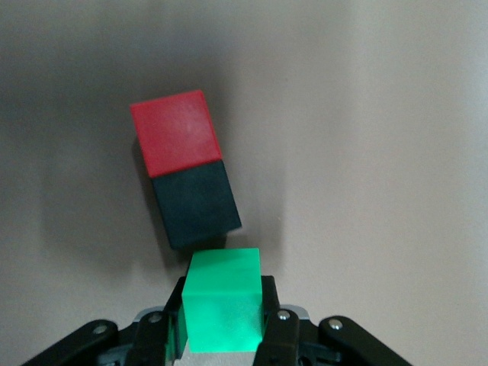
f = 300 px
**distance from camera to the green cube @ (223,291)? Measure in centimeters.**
12.4 centimeters

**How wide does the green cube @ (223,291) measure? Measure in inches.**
1.3 inches

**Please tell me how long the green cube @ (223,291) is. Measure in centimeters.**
4.6 centimeters

